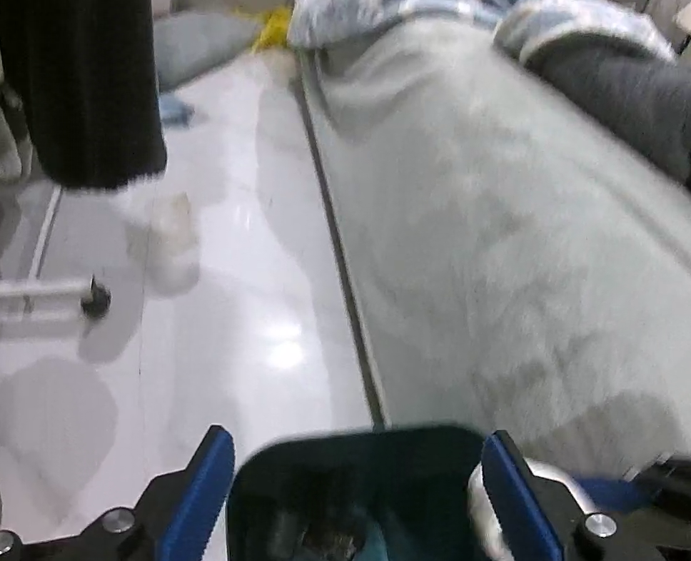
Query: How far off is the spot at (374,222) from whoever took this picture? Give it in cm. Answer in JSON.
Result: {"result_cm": 57.9}
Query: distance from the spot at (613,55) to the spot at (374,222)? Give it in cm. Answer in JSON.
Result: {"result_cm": 37.9}
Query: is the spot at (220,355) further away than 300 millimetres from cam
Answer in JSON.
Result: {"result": true}
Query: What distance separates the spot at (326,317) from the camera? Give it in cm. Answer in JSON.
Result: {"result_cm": 71.1}
